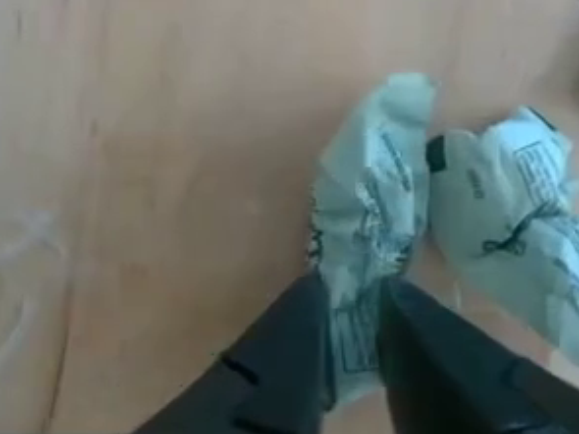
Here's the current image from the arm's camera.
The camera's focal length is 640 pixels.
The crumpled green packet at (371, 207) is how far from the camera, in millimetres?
approx. 99 millimetres
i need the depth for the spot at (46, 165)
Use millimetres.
approx. 103 millimetres
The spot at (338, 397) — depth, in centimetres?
approx. 10.2 centimetres
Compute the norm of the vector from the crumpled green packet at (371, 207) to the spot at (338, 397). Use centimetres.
approx. 3.1 centimetres
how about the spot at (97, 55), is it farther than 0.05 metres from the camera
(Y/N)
Y
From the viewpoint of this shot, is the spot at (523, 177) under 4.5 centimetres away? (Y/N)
N
